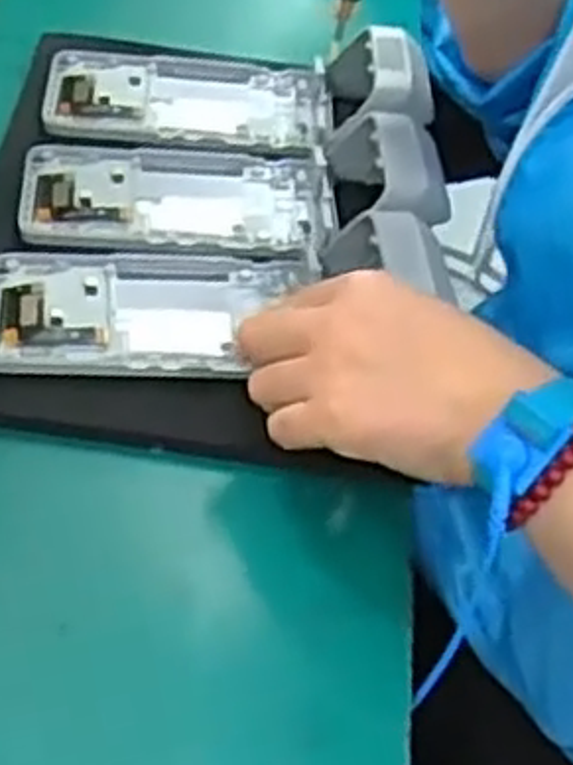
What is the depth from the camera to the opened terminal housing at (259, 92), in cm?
70.1
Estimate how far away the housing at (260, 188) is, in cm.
63.3
